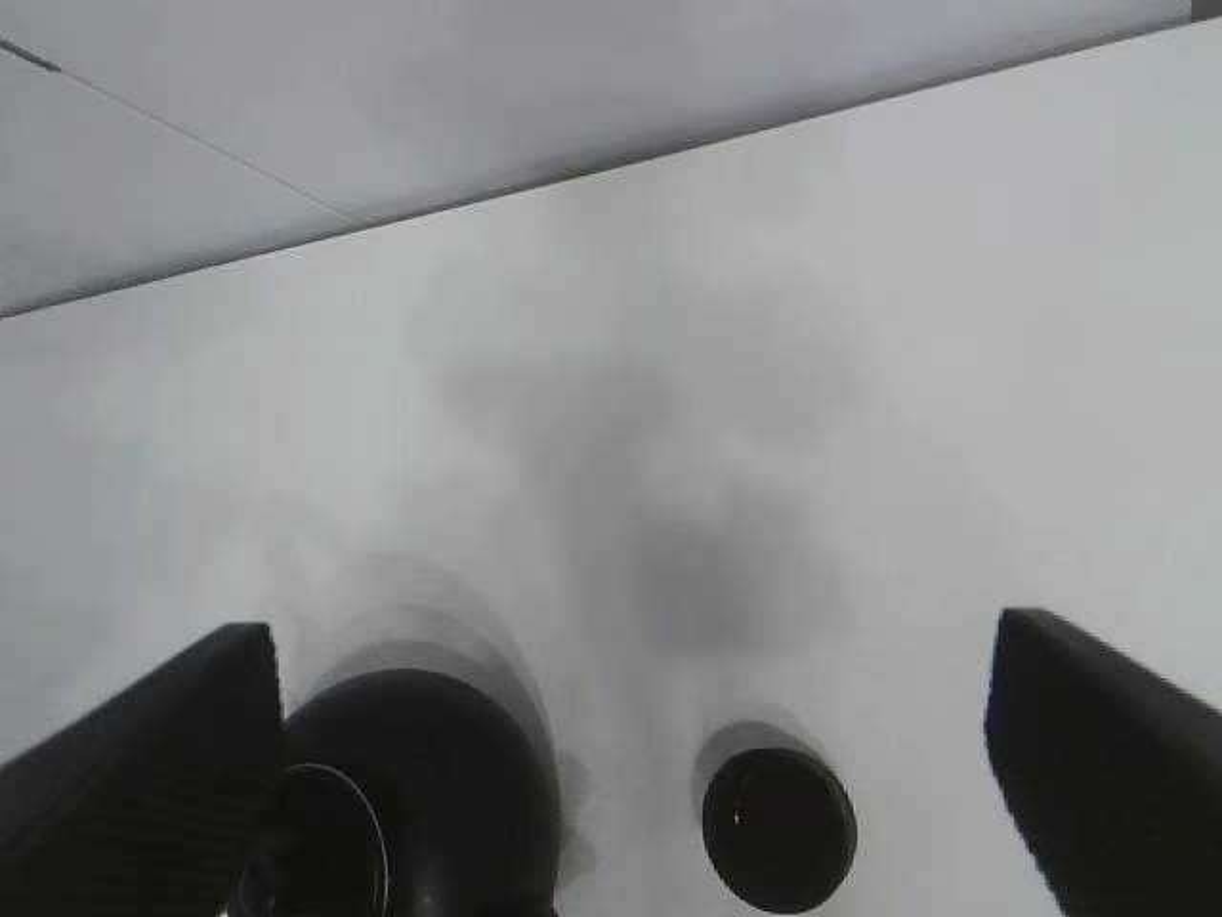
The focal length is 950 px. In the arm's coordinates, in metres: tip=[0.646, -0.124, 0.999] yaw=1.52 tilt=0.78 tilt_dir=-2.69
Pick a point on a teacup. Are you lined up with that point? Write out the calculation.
Teacup: pixel (778, 828)
Where the gripper would land, going straight down: (896, 704)
Offset right in the picture ≈ -0.042 m
Offset up in the picture ≈ -0.041 m
Picture right, in the arm's axes = (cos(yaw), sin(yaw)) = (cos(1.52), sin(1.52)) = (0.051, 0.999)
Picture up, in the arm's axes = (-sin(yaw), cos(yaw)) = (-0.999, 0.051)
Move = offset right · picture right + offset up · picture up = -0.042 · (0.051, 0.999) + (-0.041) · (-0.999, 0.051) = (0.039, -0.044) m
Goal = tip + move = (0.646, -0.124) + (0.039, -0.044) = (0.685, -0.168) m
Length of the move = √(0.039² + (-0.044)²) = 0.059 m
Lined up (within 0.02 m)? 0.059 ≥ 0.02, so no
